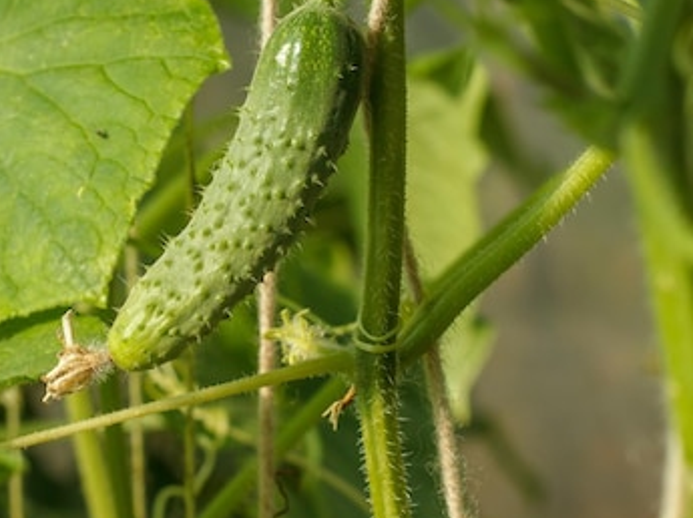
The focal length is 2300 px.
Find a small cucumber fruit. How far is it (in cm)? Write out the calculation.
Location: (250, 187)
Edges: (141, 368), (350, 23)
Apparent span = √((350 - 141)² + (368 - 23)²) = 403 px
Actual span ≈ 8.5 cm
Distance from the camera = focal length · actual span / apparent span = 2300 · 8.5 / 403 = 48.5 cm
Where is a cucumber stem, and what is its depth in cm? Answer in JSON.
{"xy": [386, 382], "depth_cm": 49.8}
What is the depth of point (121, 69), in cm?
56.4
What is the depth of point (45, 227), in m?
0.55
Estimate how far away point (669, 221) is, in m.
0.39
